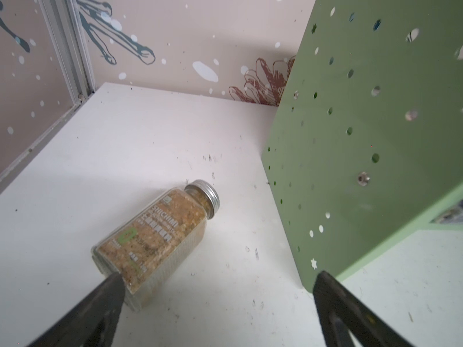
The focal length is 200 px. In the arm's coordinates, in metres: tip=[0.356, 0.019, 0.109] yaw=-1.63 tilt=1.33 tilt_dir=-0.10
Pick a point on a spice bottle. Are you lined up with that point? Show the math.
Spice bottle: at (147, 247)
Spot straight below the gripper: (198, 335)
Gap right in the picture ~ -0.046 m
Gap up in the picture ~ 0.038 m
Picture right, in the arm's axes = (cos(yaw), sin(yaw)) = (cos(-1.63), sin(-1.63)) = (-0.059, -0.998)
Picture up, in the arm's axes = (-sin(yaw), cos(yaw)) = (0.998, -0.059)
Move = gap right * picture right + gap up * picture up = -0.046 * (-0.059, -0.998) + 0.038 * (0.998, -0.059) = (0.041, 0.044) m
New position = tip + move = (0.356, 0.019) + (0.041, 0.044) = (0.397, 0.063) m
Distance to move = sqrt(0.041**2 + 0.044**2) = 0.060 m
Lined up (within 0.02 m)? 0.060 >= 0.02, so no
